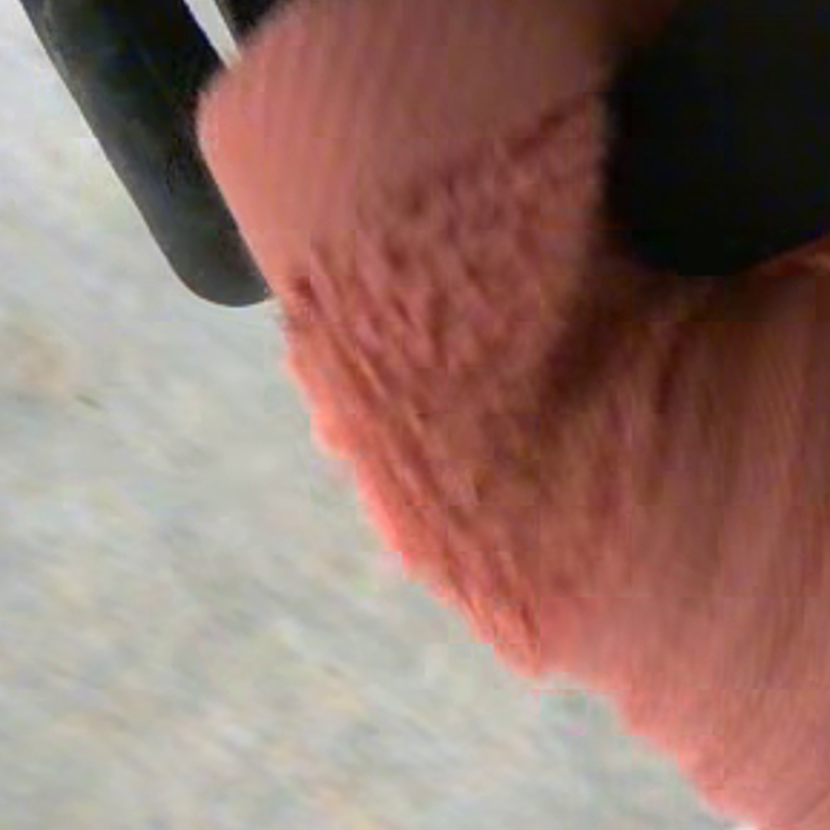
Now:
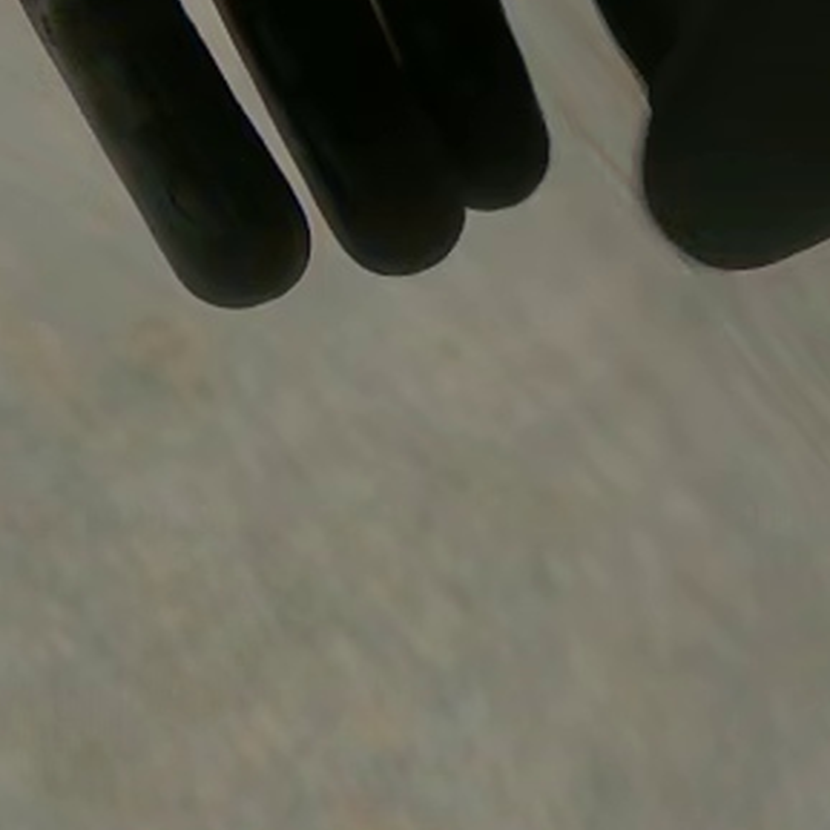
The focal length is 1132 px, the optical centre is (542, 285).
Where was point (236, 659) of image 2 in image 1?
[178, 665]
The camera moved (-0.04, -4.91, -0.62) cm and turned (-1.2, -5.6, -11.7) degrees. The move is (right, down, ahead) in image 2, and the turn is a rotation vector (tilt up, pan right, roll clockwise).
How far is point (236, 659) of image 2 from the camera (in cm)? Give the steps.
Same point in image 1: (178, 665)
Lens distortion: small
With the camera's turn undone = (178, 665) rotated by (1.2, 5.6, 11.7) degrees = (234, 561)
Shift in y = 561 - 659 = -98 px
Pixels from centre = 561 - 285 = 276 px
Depth = (focal length × move down - pixels from centre × move ahead) / shift = (1132 × (-4.91) - 276 × (-0.62)) / (-98) = (-5558.12 - (-171.12)) / (-98) = -5387 / (-98) = 55.0 cm
